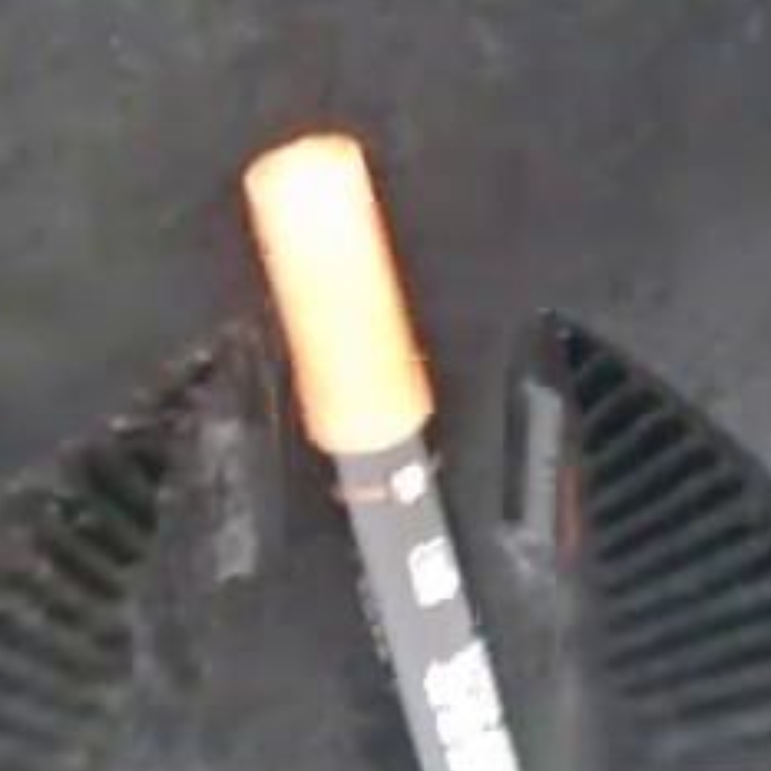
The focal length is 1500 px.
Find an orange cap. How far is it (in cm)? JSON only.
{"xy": [332, 282], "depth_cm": 12.5}
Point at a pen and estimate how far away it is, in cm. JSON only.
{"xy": [431, 666], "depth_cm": 13.6}
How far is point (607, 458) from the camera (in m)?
0.111
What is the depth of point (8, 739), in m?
0.089
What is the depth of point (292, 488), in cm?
13.8
